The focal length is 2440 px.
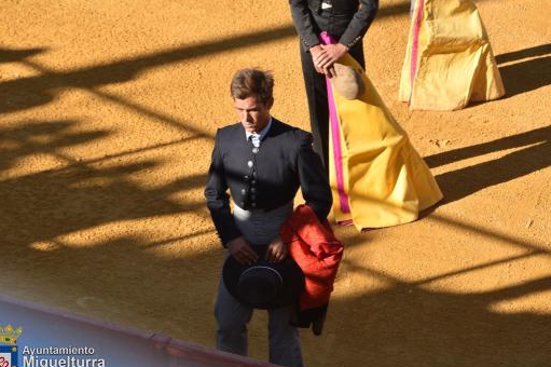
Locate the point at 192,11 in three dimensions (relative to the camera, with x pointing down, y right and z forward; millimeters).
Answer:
(-1452, -701, 20602)

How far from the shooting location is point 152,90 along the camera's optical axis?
1838 centimetres

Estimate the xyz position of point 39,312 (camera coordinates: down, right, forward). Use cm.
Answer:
(54, -100, 1029)

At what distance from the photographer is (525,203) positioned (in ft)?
52.6

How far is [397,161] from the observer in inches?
615

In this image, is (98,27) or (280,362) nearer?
(280,362)

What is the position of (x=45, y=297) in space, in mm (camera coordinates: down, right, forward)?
(641, -1294, 13755)

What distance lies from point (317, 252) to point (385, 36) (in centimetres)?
913

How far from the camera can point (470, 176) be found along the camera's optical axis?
1657 cm

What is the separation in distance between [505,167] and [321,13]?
94.6 inches

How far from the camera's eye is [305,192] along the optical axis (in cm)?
1149

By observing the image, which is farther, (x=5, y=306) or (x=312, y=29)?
(x=312, y=29)

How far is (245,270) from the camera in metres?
11.3

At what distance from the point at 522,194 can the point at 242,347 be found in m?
4.89

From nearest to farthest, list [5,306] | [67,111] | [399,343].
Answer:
[5,306] → [399,343] → [67,111]

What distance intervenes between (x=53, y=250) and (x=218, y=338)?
318 cm

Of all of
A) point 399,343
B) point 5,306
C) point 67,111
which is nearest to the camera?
point 5,306

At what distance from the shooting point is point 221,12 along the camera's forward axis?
2066cm

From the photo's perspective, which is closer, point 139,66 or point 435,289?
point 435,289

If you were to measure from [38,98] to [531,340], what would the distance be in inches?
222

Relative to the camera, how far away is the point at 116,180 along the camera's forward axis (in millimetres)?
16131

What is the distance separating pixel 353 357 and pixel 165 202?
2.95 metres

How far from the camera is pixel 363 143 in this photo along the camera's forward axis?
50.4 feet
